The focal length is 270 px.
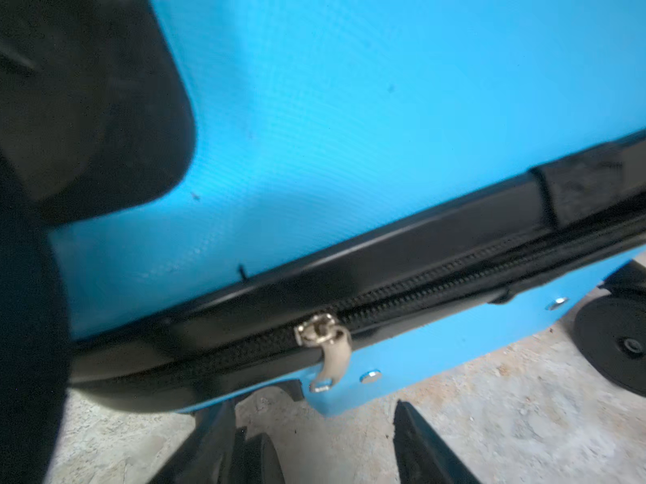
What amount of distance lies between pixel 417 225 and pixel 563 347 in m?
0.205

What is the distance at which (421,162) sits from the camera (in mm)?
60

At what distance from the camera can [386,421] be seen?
0.163 meters

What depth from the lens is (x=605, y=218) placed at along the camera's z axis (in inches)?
3.06

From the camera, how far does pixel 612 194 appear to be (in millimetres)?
72

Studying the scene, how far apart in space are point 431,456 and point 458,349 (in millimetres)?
97

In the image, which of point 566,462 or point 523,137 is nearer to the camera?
point 523,137

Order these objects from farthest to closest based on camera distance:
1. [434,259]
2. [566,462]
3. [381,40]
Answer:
1. [566,462]
2. [434,259]
3. [381,40]

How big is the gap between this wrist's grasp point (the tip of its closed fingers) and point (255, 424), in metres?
0.096

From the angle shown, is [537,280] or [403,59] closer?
[403,59]

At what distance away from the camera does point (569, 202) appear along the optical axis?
0.071m

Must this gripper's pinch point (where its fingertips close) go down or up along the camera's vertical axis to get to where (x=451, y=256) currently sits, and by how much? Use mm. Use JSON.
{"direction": "up", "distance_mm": 52}

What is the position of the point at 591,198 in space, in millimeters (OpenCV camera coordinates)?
(67, -10, 72)

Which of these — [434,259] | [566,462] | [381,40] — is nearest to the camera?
[381,40]

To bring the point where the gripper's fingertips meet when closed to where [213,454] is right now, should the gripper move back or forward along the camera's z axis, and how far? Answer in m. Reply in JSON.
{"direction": "back", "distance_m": 0.024}

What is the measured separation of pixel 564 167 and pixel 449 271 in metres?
0.035

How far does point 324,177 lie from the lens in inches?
2.22

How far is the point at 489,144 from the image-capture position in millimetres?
63

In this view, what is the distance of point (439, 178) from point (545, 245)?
4.0cm

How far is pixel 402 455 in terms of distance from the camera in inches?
3.17

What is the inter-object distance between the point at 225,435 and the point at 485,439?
158 millimetres

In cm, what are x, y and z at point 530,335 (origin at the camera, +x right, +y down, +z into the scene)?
(14.8, 6.3, 19.6)

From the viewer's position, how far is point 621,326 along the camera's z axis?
0.513 ft

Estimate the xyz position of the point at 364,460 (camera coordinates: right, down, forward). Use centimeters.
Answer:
(2.4, 11.7, 15.0)

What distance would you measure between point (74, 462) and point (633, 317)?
33.1cm

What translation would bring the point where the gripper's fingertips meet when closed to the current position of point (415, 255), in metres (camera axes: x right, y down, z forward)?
(0.027, -0.053, -0.024)

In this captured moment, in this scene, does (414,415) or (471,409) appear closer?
(414,415)
